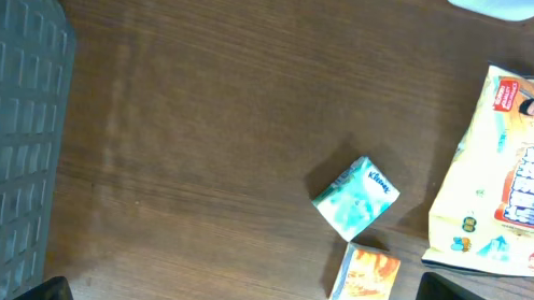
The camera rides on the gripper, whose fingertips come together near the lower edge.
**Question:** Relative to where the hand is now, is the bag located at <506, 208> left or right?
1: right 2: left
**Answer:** 1

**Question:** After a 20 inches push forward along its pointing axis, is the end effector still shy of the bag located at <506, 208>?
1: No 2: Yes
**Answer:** 1

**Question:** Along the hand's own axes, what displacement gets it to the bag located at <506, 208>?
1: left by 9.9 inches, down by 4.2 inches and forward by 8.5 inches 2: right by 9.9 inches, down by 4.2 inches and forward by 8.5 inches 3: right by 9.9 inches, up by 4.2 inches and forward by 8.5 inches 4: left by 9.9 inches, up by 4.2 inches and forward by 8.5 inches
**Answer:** 2

